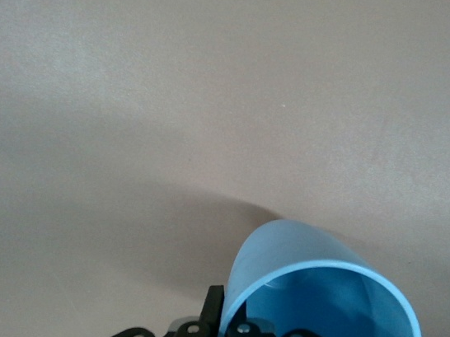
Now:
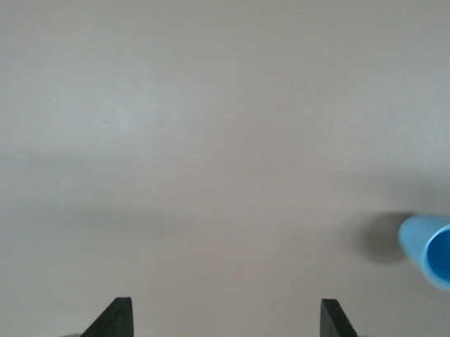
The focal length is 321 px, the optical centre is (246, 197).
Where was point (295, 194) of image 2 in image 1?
[62, 109]
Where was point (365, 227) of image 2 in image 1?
[188, 214]
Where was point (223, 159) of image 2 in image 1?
out of view
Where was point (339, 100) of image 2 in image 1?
out of view
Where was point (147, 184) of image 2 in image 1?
out of view
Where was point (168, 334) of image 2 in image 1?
out of view
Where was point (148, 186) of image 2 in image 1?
out of view
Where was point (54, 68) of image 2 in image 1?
out of view
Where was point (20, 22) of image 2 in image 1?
out of view
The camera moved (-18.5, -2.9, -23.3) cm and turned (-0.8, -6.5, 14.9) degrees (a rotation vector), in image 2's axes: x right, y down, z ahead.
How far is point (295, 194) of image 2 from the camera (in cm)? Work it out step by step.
Same point in image 1: (62, 109)
Lens distortion: small
With the camera's turn undone = (62, 109) rotated by (0.8, 6.5, -14.9) degrees = (91, 153)
Disparity in x = 91 - 295 = -204 px
Pixels from centre = 91 - 246 = -155 px
Depth = (focal length * move right - pixels from centre * move ahead) / disparity = (321 * (-18.5) - (-155) * (-23.3)) / (-204) = (-5938.5 - 3611.5) / (-204) = -9550 / (-204) = 46.8 cm
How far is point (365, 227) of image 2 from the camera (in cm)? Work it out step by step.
Same point in image 1: (188, 214)
Lens distortion: small
With the camera's turn undone = (188, 214) rotated by (0.8, 6.5, -14.9) degrees = (230, 219)
Disparity in x = 230 - 365 = -135 px
Pixels from centre = 230 - 246 = -16 px
Depth = (focal length * move right - pixels from centre * move ahead) / disparity = (321 * (-18.5) - (-16) * (-23.3)) / (-135) = (-5938.5 - 372.8) / (-135) = -6311.3 / (-135) = 46.8 cm
